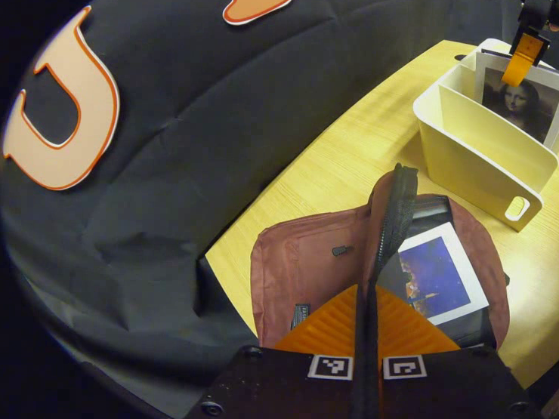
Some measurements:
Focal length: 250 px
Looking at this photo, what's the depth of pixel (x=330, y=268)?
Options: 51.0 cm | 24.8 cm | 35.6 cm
35.6 cm
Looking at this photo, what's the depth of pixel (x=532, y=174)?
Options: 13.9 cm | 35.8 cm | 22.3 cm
22.3 cm
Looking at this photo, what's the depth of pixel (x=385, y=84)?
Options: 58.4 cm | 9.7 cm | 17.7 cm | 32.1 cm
58.4 cm
